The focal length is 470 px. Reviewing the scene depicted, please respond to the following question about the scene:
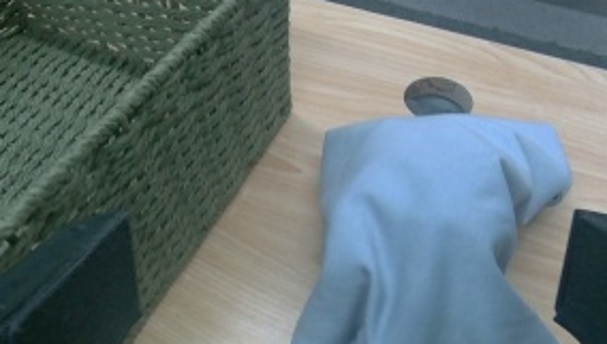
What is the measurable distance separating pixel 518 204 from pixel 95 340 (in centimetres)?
19.3

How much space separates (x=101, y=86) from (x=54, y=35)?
0.278ft

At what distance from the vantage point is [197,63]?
0.668 ft

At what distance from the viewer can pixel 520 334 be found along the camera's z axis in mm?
168

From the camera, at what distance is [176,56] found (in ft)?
0.618

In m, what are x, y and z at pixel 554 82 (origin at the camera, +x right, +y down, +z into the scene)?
(0.190, -0.068, 0.352)

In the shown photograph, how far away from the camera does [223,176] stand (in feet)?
0.866

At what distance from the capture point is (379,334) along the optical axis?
0.539ft

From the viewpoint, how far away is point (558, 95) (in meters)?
0.343

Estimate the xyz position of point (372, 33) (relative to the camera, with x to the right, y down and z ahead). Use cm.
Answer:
(5.8, -11.7, 39.7)

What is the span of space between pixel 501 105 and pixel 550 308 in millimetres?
154

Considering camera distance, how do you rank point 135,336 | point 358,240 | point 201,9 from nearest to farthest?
point 358,240 < point 135,336 < point 201,9

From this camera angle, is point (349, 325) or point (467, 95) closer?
point (349, 325)

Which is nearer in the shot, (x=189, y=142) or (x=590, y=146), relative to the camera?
(x=189, y=142)

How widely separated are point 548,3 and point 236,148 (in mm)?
1552

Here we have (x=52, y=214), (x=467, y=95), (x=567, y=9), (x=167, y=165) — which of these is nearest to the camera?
(x=52, y=214)

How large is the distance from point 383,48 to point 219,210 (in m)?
0.200

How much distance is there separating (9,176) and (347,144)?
221 mm

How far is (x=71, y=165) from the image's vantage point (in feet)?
0.510

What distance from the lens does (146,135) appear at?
18.8 centimetres

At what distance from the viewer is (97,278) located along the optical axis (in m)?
0.075

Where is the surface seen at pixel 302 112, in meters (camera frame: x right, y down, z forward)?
(-0.001, -0.043, 0.338)

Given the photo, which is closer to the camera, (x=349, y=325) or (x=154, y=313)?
(x=349, y=325)
